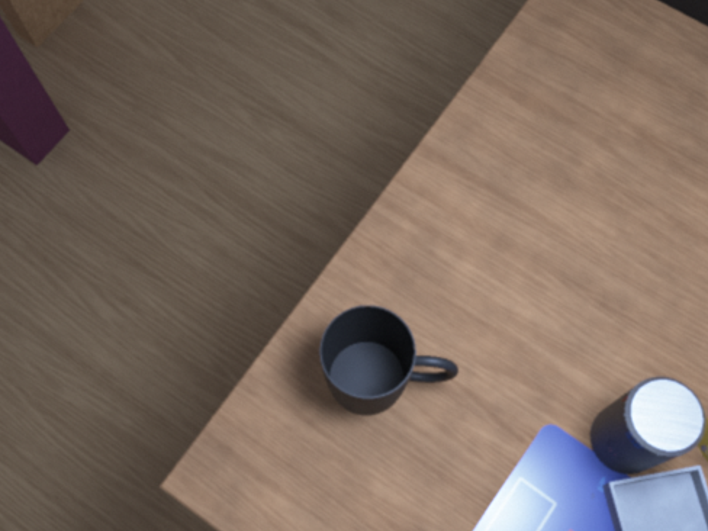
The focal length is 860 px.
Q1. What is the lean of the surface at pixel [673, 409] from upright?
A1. Approximately 90°.

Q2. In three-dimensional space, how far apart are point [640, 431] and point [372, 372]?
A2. Approximately 25.9 centimeters.

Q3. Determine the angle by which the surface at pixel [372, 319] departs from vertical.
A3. Approximately 2°.

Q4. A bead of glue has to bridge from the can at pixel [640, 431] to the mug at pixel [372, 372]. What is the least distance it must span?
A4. Approximately 13.7 centimeters.

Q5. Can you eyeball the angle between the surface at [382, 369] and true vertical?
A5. Approximately 90°.

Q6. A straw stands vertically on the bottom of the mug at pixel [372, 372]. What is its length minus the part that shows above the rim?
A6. Approximately 10.0 centimeters.

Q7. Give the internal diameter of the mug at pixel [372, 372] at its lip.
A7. Approximately 8.1 centimeters.

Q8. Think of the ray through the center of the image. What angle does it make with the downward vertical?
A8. Approximately 21°.

